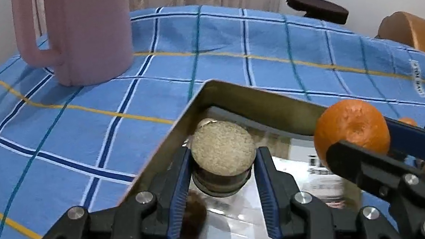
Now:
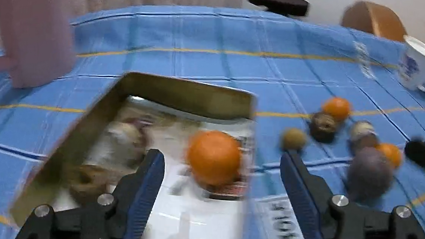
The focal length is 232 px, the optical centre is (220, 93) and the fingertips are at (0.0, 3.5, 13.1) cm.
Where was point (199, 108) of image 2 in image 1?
[282, 123]
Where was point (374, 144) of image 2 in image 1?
out of view
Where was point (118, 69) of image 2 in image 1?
[185, 73]
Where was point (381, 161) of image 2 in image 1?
out of view
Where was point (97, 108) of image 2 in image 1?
[183, 118]
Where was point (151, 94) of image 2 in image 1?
[234, 106]
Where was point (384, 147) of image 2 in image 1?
out of view
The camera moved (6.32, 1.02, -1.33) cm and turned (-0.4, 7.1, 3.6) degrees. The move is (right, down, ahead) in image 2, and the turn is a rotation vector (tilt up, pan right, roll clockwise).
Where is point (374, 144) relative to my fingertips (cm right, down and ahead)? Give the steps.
In image 1: out of view, so can't triangulate
Depth ≈ 20.9 cm
Right of the camera ≈ 16.8 cm
Down from the camera ≈ 5.6 cm
Offset = (right, down, depth) - fingertips = (16.8, 5.6, 20.9) - (0.0, 3.5, 13.1) = (16.8, 2.1, 7.8) cm
Would closing now pinch that exact spot? no
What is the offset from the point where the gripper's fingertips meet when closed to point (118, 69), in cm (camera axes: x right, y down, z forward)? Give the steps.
In image 1: (185, 73)
Lens distortion: too large to triangulate
Depth ≈ 32.5 cm
Right of the camera ≈ -15.5 cm
Down from the camera ≈ -3.7 cm
Offset = (right, down, depth) - fingertips = (-15.5, -3.7, 32.5) - (0.0, 3.5, 13.1) = (-15.5, -7.2, 19.4) cm
Would closing now pinch that exact spot? no
